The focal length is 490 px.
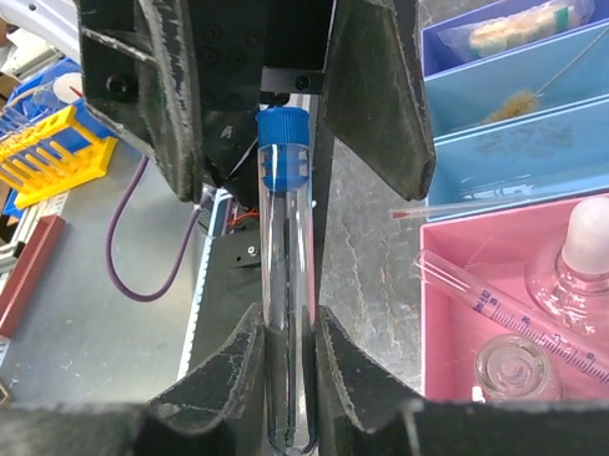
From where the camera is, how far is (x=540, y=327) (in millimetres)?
292

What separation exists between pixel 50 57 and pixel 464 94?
115.1 cm

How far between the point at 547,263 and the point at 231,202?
37.8 cm

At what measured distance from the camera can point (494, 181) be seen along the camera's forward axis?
0.421 m

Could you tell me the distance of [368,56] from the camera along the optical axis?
14.9 cm

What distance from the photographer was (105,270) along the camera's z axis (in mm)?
659

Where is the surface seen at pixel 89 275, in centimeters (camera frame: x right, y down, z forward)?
(-30.0, 6.7, 67.3)

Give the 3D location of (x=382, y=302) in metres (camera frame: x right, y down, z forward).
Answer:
(0.068, 0.066, 0.428)

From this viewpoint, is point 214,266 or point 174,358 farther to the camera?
point 214,266

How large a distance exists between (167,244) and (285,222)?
1.739 feet

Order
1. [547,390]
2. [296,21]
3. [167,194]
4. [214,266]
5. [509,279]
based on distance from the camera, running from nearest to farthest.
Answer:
[296,21], [547,390], [509,279], [214,266], [167,194]

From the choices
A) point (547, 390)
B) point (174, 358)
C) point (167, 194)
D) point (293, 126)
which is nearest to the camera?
point (293, 126)

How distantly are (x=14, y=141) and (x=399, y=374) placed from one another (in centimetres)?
76.9

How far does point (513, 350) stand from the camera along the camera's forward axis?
0.869 ft

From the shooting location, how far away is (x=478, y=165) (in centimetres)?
40.8

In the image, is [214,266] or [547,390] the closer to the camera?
[547,390]

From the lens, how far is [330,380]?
89mm

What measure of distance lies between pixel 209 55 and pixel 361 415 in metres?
0.140

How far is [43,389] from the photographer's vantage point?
592mm

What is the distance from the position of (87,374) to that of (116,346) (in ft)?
0.156

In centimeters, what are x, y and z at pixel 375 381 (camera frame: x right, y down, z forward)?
(1.3, 2.8, 8.7)

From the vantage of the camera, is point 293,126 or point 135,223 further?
point 135,223

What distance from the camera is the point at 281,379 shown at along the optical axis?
4.46 inches
